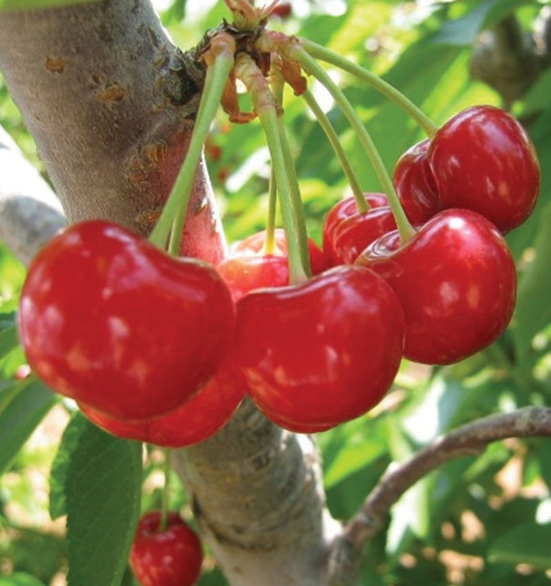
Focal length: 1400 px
1. Measure the cherry stem @ (277, 158) to the spot at (262, 27), straight line.
~22mm
2. Guess how far the ripe red cherry @ (123, 321) is from the lens.
Looks like 168mm.
3. If I'm looking through this camera, how far away is the cherry stem @ (277, 158)?
It's about 188mm away.
4. Pick the nearer of the spot at (514, 157) and the spot at (69, 295).
The spot at (69, 295) sits closer.
5. How far from the camera would you say the spot at (262, 27) is?
That's 197mm.
6. Has the spot at (260, 13) got more than 500mm of space between it and the camera? Answer yes or no.
no
